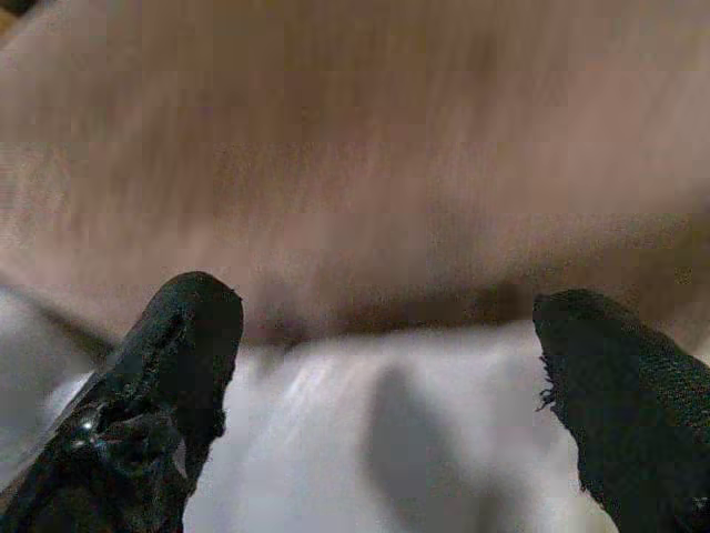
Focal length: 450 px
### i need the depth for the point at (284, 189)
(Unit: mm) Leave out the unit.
161

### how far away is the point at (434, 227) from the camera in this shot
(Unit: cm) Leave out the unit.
14.6

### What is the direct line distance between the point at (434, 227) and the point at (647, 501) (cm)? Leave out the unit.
9.4

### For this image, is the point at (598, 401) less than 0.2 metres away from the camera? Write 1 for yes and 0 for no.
1

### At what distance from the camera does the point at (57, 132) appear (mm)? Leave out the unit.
209

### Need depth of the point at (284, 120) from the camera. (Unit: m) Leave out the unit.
0.166

